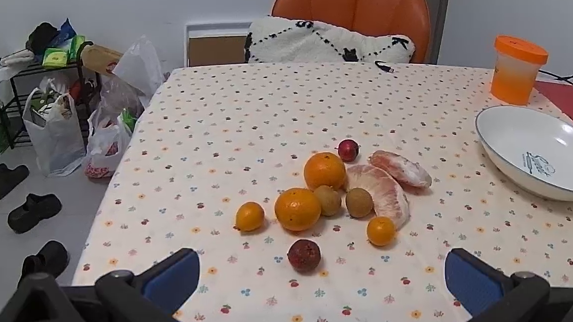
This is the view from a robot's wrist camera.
- From the camera's view, which way should the big orange at pixel <298, 209> not be slid if it is meant to get closer to the orange-lidded jar sideways: left or right?
= left
- Is there more horizontal room between the orange-lidded jar and the right edge of the photo than between it and the left edge?
= no
